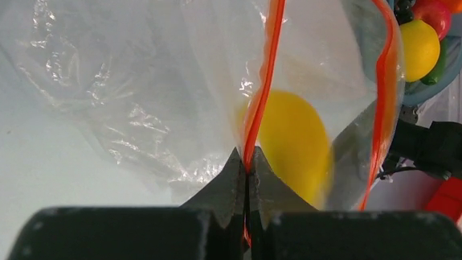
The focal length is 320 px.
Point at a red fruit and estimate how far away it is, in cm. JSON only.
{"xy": [429, 10], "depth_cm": 43.6}
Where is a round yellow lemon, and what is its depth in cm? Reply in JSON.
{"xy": [422, 47], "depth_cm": 40.0}
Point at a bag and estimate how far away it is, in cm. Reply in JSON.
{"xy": [157, 31], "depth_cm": 27.2}
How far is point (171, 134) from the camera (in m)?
0.30
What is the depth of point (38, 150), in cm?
24.1
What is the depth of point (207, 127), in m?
0.32
